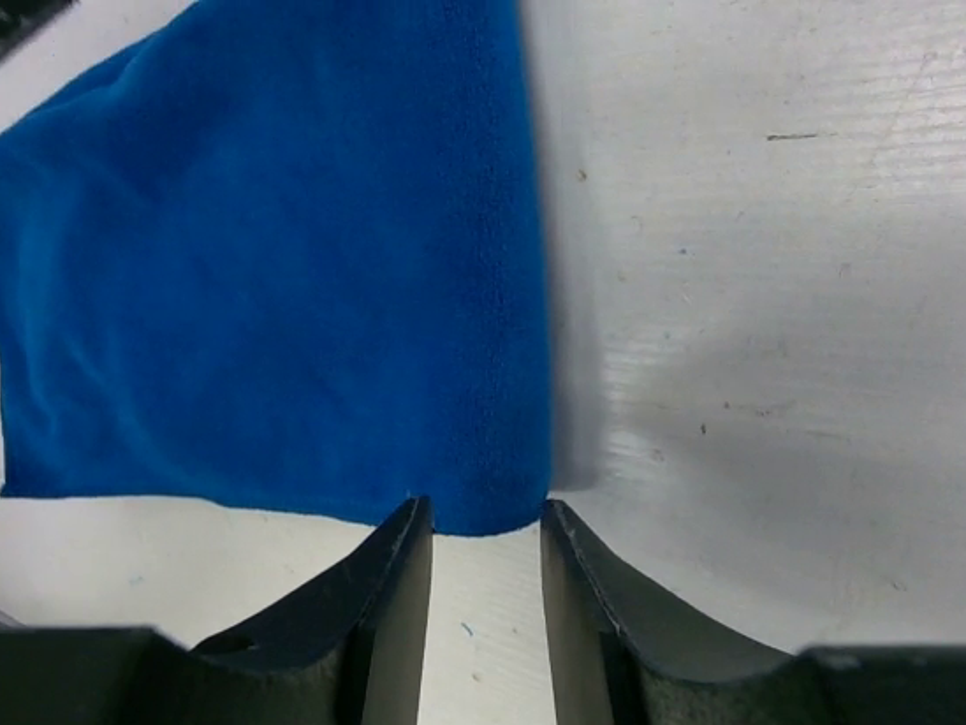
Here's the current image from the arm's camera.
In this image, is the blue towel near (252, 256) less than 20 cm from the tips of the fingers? Yep
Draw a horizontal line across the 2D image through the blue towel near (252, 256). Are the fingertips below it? Yep
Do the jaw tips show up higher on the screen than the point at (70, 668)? Yep
